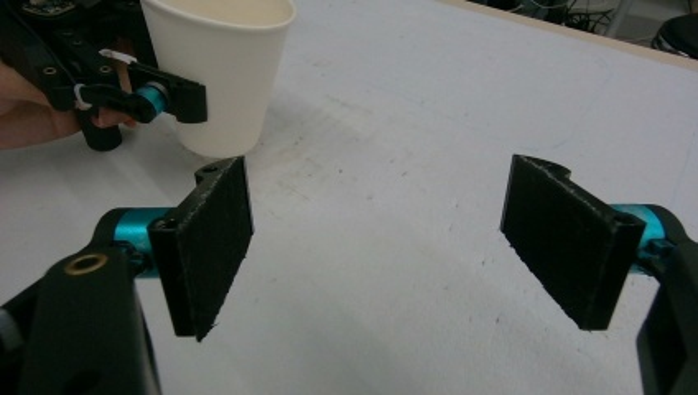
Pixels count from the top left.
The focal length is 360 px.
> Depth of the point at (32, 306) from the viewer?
6.4 centimeters
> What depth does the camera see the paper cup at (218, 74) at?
19.6 centimeters
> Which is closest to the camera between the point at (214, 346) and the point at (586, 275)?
The point at (586, 275)
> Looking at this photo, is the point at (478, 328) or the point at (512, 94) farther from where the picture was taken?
The point at (512, 94)
